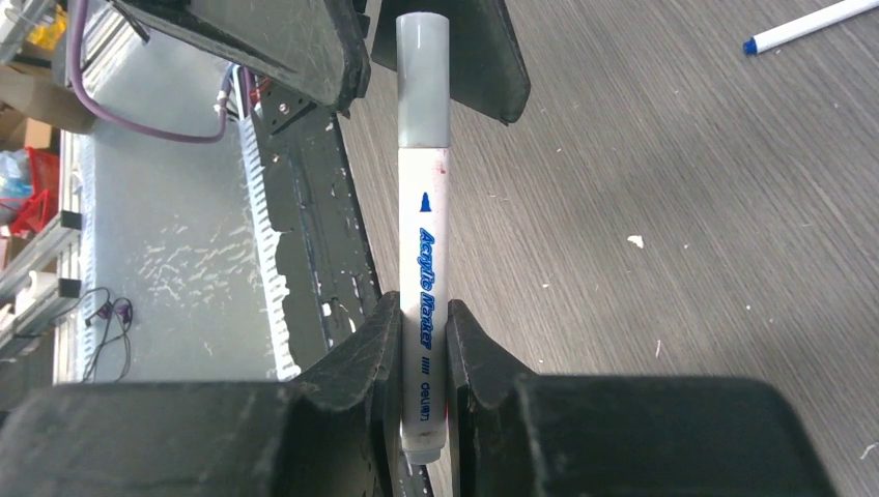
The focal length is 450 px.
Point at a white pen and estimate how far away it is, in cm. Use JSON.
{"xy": [422, 28], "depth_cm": 10.1}
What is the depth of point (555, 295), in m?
0.294
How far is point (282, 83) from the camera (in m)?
0.103
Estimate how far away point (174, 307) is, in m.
0.516
